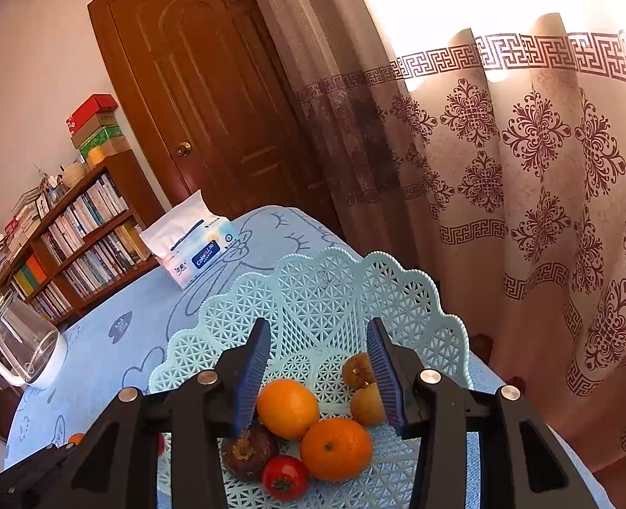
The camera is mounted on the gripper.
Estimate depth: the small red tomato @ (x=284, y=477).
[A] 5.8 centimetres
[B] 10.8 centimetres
[B]
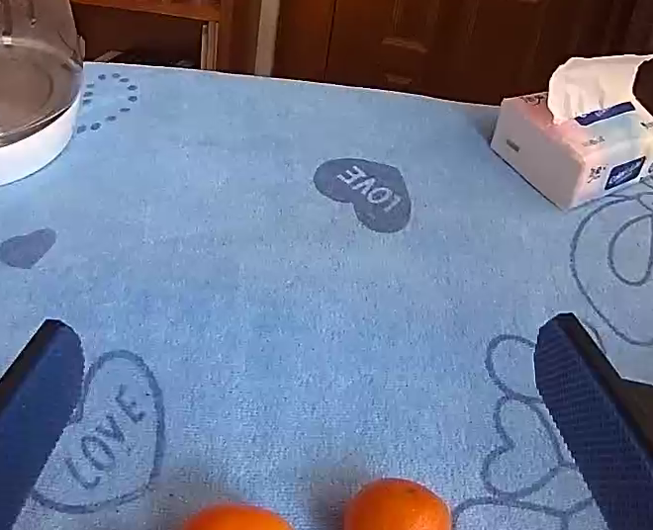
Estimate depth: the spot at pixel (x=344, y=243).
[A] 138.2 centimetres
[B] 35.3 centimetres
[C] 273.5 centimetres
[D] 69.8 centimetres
[B]
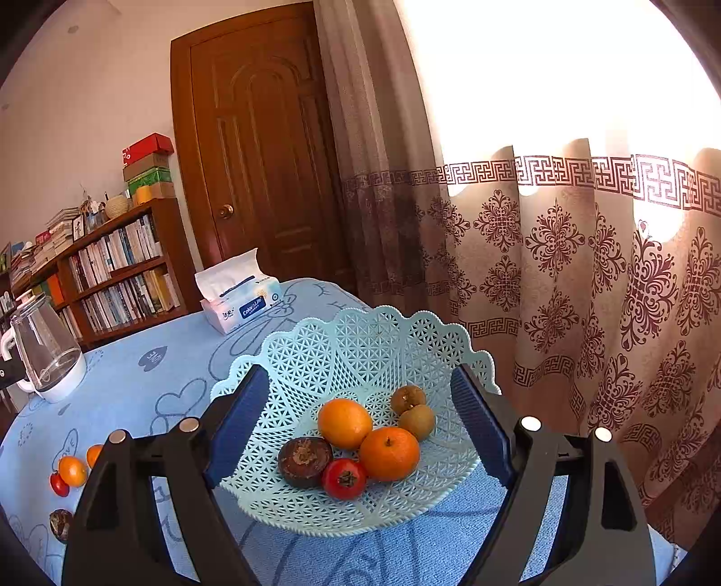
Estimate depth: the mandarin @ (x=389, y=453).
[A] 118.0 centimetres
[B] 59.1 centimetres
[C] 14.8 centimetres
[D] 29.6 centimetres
[C]
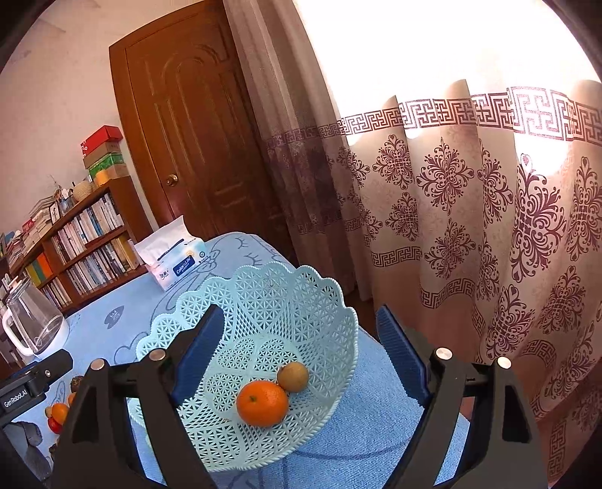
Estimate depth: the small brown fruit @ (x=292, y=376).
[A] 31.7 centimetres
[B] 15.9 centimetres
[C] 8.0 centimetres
[B]
